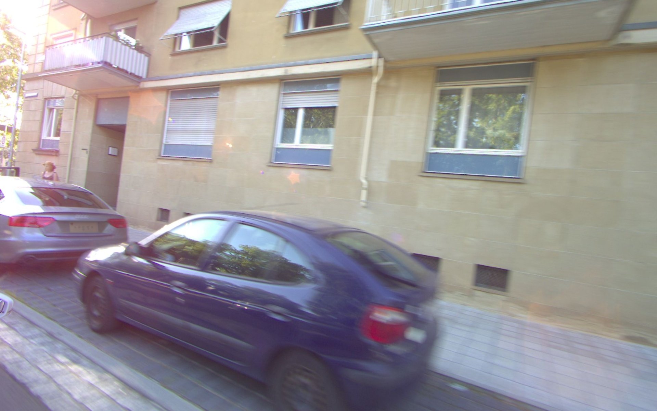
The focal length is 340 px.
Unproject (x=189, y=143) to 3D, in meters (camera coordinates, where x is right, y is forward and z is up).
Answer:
(-4.33, 10.43, 2.12)

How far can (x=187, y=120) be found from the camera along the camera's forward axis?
10509 mm

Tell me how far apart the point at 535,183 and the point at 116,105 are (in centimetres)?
1334

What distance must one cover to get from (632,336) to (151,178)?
1226cm

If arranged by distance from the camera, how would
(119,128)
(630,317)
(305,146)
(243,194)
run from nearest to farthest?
(630,317) → (305,146) → (243,194) → (119,128)

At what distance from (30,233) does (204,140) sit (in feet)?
19.4

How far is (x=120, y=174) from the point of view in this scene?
13845 mm

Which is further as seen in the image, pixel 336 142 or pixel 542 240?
pixel 336 142

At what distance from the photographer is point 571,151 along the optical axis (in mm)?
5710

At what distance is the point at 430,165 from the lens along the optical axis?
22.7ft

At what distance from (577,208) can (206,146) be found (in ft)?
29.9

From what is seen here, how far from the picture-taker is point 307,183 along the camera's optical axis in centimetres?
814

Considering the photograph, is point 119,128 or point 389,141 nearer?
point 389,141

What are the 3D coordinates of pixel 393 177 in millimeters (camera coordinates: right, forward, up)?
(1343, 7142, 754)

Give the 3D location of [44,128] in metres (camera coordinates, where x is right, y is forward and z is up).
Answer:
(-12.53, 14.84, 3.62)

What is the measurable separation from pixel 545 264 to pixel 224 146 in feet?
26.5

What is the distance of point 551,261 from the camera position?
5.76m

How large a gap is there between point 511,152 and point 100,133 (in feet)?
46.3

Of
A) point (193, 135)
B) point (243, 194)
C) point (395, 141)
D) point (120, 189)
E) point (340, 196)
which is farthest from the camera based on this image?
point (120, 189)

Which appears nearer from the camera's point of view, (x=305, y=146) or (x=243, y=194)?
(x=305, y=146)

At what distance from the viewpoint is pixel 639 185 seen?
5.27m

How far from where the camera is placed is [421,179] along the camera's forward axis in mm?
6875

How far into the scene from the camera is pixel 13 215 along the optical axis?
4.62 m
